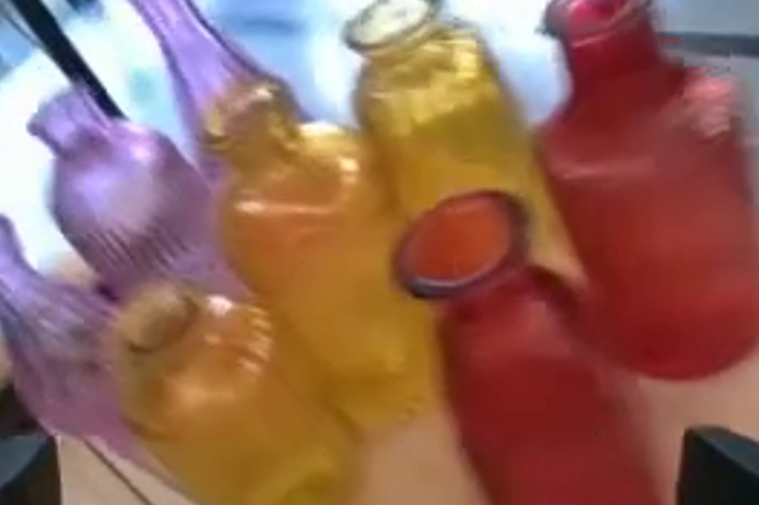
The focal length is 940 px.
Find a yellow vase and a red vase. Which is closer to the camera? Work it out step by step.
Yellow vase: at (252, 440), depth ≈ 30.0 cm
Red vase: at (541, 396), depth ≈ 24.4 cm
Depths: 24.4 < 30.0
Answer: red vase
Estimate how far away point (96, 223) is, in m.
0.380
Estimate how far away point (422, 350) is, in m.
0.337
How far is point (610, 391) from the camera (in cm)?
25.0
